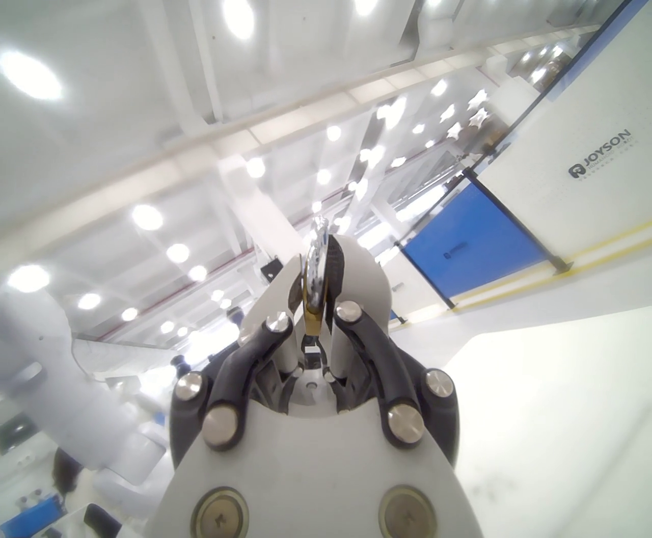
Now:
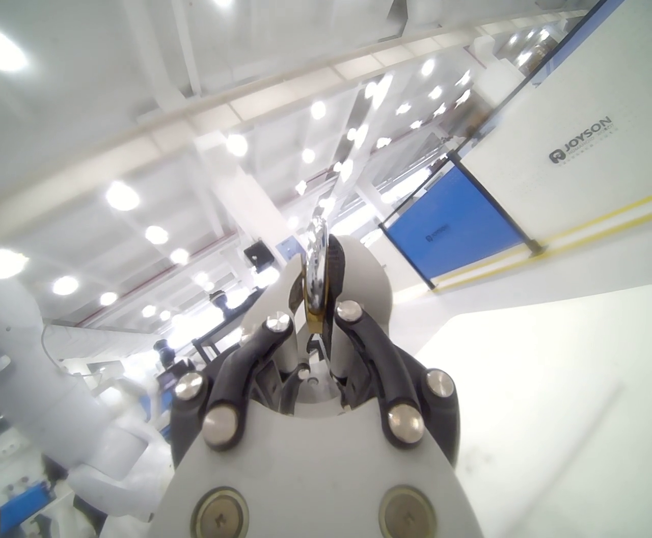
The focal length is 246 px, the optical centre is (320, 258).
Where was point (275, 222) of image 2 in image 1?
[291, 240]
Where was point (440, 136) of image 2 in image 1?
[455, 154]
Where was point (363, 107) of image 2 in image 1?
[376, 128]
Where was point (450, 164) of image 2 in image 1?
[466, 181]
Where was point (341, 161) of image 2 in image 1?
[356, 180]
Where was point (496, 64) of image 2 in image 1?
[510, 82]
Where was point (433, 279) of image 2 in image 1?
[452, 298]
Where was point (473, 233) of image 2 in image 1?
[493, 250]
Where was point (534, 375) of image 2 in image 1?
[560, 397]
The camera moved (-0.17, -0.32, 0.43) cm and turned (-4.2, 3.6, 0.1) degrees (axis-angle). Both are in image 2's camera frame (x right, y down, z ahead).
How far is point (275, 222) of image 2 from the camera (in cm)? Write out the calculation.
In image 1: (291, 240)
Lens distortion: small
With the camera's turn undone = (291, 240) rotated by (4.2, -3.6, -0.1) degrees = (275, 222)
Disparity in x = 275 - 275 = 0 px, too small to triangulate
Depth ~ 349.4 cm
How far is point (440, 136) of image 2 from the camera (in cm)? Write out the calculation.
In image 1: (455, 154)
Lens distortion: small
With the camera's turn undone = (455, 154) rotated by (4.2, -3.6, -0.1) degrees = (439, 136)
Disparity in x = 439 - 440 = -1 px, too small to triangulate
Depth ~ 591.5 cm
